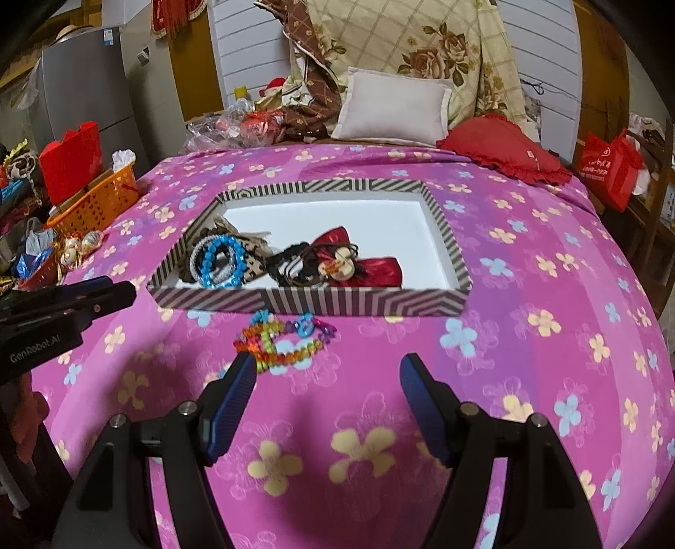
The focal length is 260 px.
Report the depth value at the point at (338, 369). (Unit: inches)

7.6 inches

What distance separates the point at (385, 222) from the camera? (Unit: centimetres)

32.8 centimetres

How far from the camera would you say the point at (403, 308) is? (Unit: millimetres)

213 millimetres

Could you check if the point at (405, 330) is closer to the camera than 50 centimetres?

Yes

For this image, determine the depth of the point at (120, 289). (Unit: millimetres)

136 millimetres

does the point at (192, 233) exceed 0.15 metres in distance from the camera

Yes

